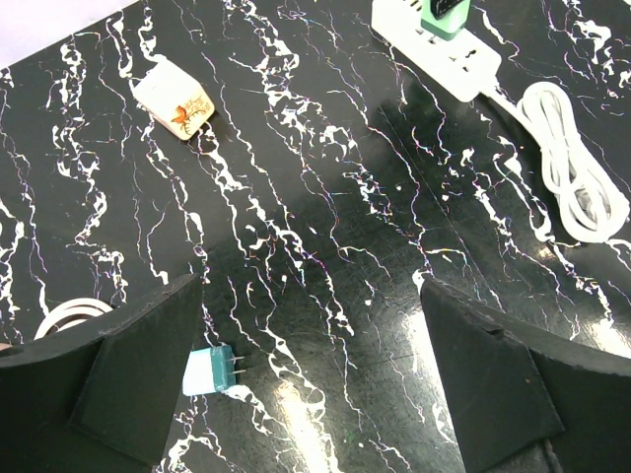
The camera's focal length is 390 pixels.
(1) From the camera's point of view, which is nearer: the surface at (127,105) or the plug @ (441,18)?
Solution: The plug @ (441,18), by the look of it.
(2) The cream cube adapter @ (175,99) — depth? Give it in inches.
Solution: Roughly 16.1 inches from the viewpoint.
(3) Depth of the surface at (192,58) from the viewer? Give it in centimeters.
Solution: The camera is 48.8 centimeters from the surface at (192,58).
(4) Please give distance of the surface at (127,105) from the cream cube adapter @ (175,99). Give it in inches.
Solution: That's roughly 4.6 inches.
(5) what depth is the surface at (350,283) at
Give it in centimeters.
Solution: I'd say 39.4 centimeters.
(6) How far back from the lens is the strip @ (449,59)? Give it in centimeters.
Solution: I'd say 40.8 centimeters.
